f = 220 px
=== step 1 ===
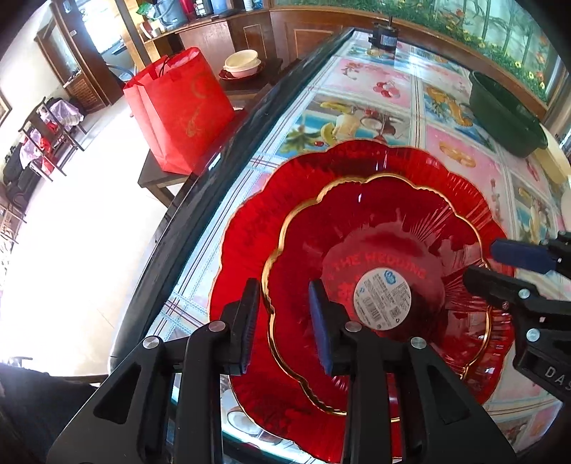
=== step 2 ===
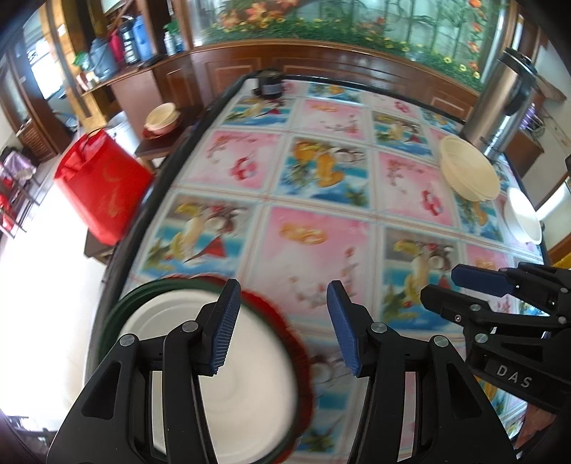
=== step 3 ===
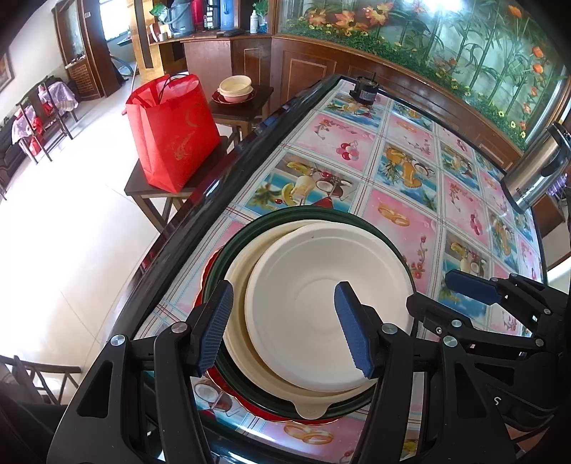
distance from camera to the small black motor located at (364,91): 41.8 centimeters.
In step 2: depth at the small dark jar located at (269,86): 38.4 centimeters.
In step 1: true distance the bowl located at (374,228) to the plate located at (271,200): 7.8 centimeters.
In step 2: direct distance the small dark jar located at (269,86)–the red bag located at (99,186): 45.7 centimeters.
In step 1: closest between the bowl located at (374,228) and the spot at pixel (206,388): The spot at pixel (206,388).
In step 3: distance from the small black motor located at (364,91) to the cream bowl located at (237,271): 50.2 centimeters.
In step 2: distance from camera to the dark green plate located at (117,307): 14.1 centimeters.
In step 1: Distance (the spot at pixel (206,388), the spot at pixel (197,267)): 12.4 centimeters.
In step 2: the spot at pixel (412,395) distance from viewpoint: 16.0 centimeters.
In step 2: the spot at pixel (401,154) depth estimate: 32.7 centimeters.
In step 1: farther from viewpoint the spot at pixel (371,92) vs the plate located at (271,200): The spot at pixel (371,92).
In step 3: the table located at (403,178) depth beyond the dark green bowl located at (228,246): 16.2 centimeters.
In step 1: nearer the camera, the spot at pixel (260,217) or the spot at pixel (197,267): The spot at pixel (260,217).
